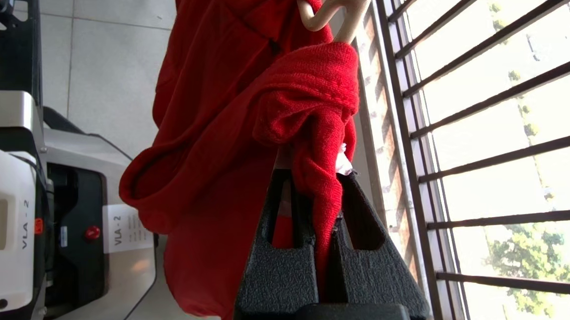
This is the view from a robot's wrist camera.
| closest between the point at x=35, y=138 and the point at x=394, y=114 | the point at x=35, y=138 |
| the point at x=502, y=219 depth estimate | 69 cm |
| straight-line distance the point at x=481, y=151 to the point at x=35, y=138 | 88 cm |
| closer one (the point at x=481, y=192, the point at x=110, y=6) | the point at x=481, y=192 |
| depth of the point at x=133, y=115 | 100 cm |
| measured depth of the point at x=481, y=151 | 76 cm |
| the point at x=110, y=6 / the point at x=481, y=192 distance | 125 cm |
